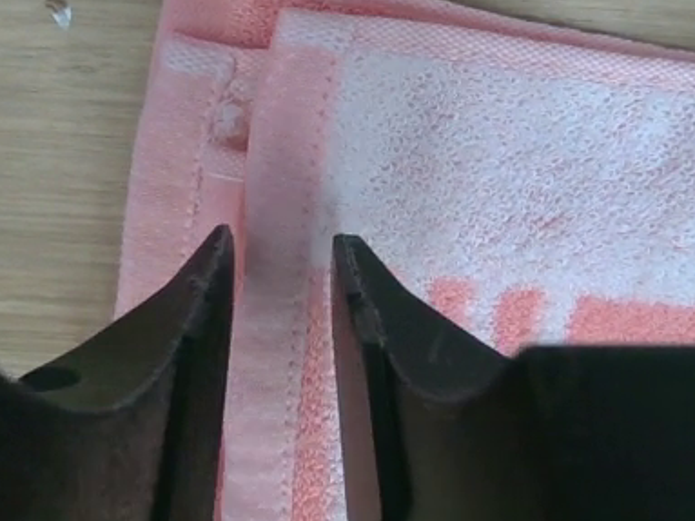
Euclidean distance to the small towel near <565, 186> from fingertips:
65 mm
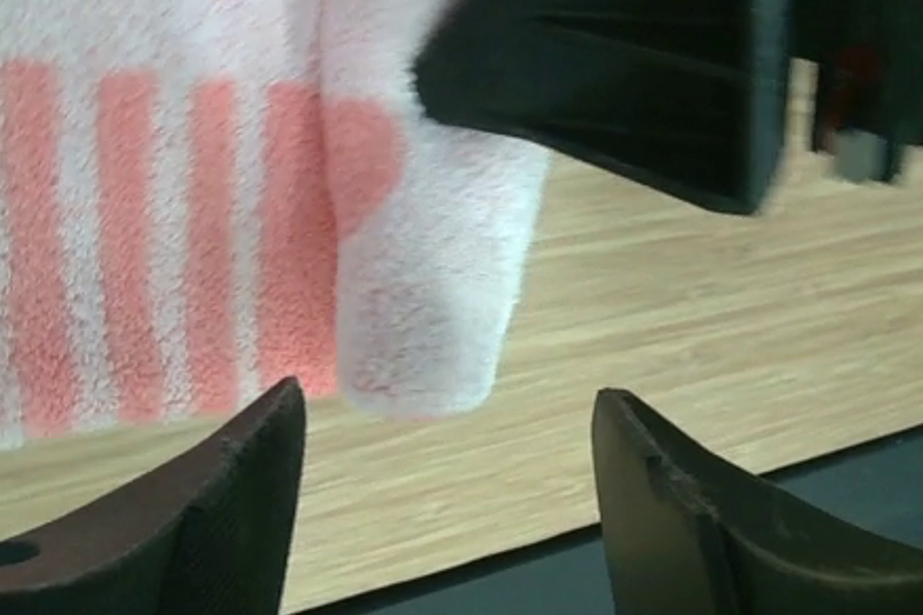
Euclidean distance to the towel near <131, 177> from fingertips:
84 mm
